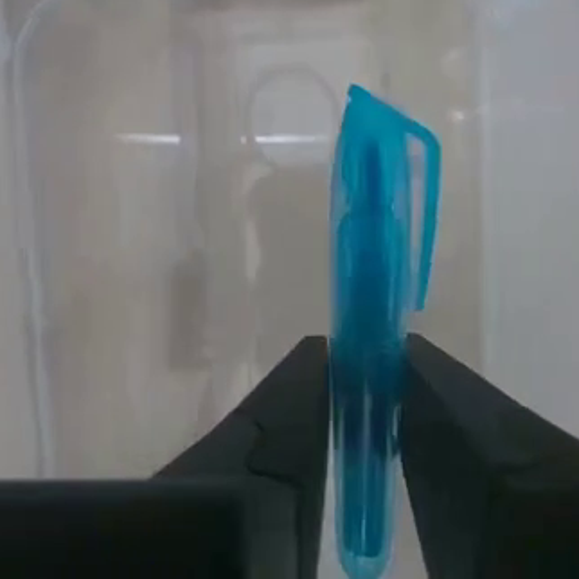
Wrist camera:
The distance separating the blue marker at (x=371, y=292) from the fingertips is 0.019 m.
